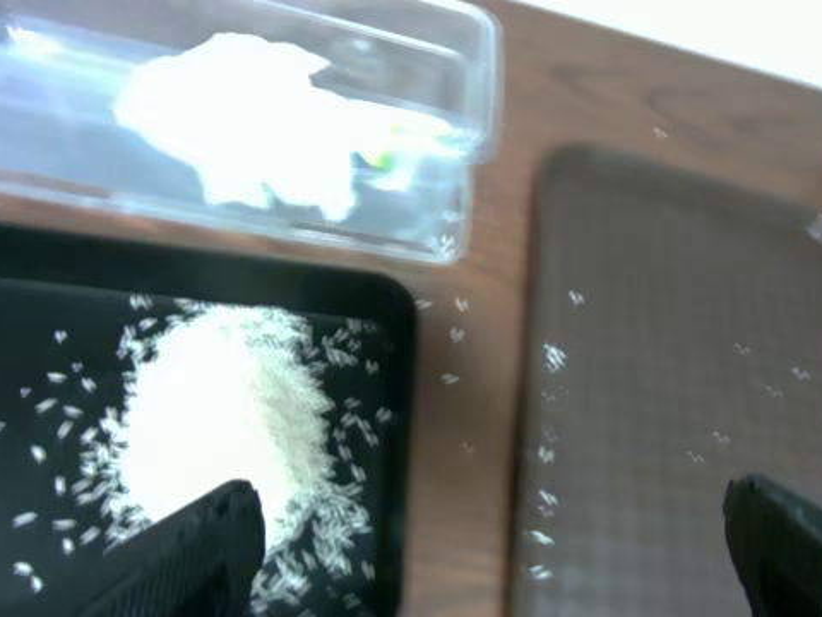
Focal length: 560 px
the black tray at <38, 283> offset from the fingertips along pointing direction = 7.9 in.
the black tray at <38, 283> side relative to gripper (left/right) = Left.
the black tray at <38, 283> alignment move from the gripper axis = Left 9.6 in, down 1.8 in.
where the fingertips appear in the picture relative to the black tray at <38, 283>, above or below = Below.
